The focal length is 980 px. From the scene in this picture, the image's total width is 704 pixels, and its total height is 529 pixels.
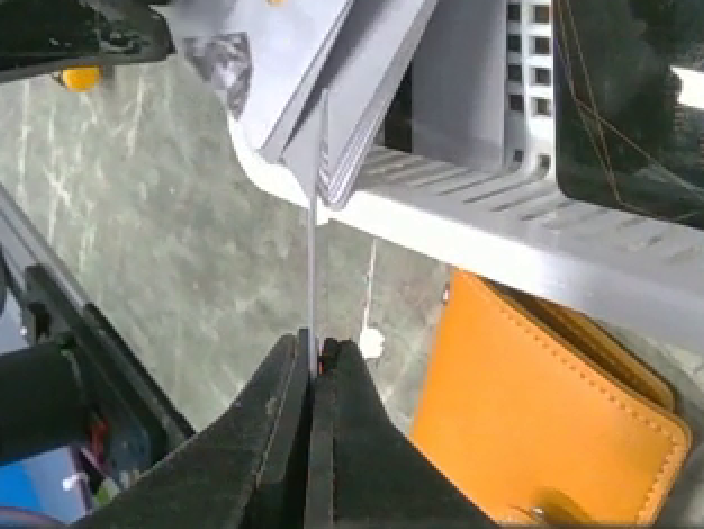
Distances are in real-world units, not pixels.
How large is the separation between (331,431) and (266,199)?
0.27 metres

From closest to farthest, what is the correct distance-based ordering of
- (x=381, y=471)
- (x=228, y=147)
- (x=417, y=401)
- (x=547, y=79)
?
(x=381, y=471) → (x=547, y=79) → (x=417, y=401) → (x=228, y=147)

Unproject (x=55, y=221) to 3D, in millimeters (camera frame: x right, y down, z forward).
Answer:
(-183, -27, 602)

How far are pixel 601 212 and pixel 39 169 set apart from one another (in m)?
0.47

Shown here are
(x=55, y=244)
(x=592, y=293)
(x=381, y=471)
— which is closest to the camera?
(x=381, y=471)

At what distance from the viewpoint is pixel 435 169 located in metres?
0.24

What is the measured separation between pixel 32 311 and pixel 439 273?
400 millimetres

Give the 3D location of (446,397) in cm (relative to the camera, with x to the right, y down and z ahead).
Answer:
(2.7, 3.7, 27.8)

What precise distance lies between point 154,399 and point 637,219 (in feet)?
1.18

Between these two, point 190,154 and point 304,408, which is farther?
point 190,154

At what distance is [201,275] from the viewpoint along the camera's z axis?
1.419 feet

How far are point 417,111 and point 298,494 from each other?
19.0 centimetres

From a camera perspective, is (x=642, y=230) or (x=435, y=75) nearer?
(x=642, y=230)

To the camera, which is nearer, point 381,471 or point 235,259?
point 381,471

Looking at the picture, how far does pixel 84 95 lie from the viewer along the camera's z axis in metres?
0.51

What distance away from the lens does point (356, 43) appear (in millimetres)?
238

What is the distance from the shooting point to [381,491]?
0.09m

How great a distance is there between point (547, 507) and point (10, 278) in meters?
0.52

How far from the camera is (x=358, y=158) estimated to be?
0.24m

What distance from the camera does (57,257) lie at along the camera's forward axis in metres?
0.61

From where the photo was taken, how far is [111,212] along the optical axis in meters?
0.51

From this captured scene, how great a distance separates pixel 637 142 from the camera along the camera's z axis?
0.655ft

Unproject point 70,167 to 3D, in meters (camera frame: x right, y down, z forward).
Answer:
(-0.161, -0.055, 0.556)
